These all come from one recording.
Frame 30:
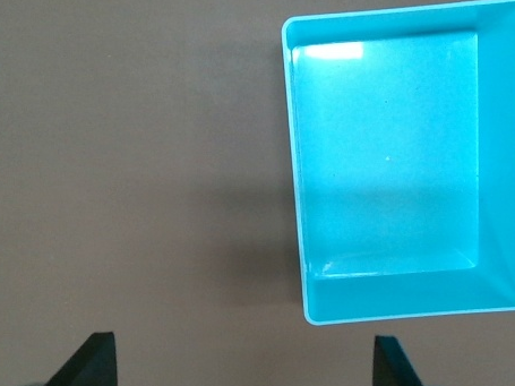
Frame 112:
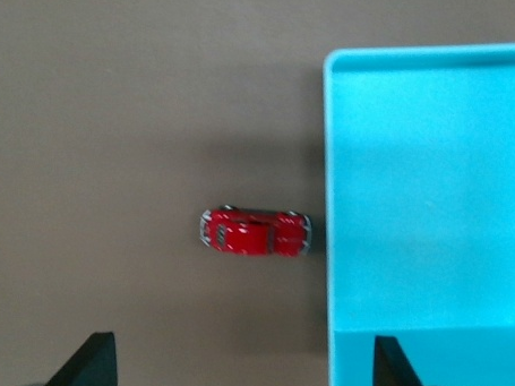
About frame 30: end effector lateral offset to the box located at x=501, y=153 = 263 mm to the right
